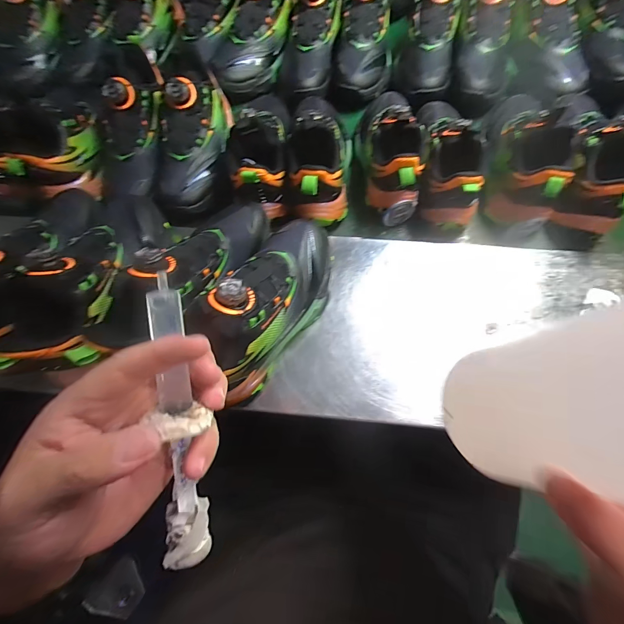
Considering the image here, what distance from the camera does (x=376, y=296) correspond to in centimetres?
42.1

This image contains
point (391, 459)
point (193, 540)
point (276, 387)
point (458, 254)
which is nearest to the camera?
point (193, 540)

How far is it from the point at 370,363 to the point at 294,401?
98 mm

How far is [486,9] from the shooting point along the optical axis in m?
0.504

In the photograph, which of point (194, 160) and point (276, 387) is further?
point (194, 160)

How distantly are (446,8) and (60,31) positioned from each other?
72.5cm

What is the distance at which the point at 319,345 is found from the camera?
40.1 centimetres

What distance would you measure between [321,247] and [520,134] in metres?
0.297

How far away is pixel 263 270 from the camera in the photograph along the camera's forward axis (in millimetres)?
346

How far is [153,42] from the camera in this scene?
59.8cm

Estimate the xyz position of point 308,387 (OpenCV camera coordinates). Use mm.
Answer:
(-2, 86, 382)

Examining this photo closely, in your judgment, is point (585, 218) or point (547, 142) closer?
point (547, 142)

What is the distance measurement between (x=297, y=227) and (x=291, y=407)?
8.40 inches

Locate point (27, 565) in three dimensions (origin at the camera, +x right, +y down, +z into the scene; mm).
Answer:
(-128, 114, 163)

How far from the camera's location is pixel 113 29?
1.998 ft

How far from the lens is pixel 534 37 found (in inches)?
19.81

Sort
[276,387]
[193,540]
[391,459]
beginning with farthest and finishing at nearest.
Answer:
[391,459] > [276,387] > [193,540]

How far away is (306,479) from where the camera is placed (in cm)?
43.5

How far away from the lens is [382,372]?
387mm

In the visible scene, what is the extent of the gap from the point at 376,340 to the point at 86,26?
749 millimetres

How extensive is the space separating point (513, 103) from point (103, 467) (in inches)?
26.47

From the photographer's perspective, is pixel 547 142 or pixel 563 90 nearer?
pixel 547 142

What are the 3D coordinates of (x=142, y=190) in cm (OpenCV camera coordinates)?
(-23.8, -17.4, 47.5)
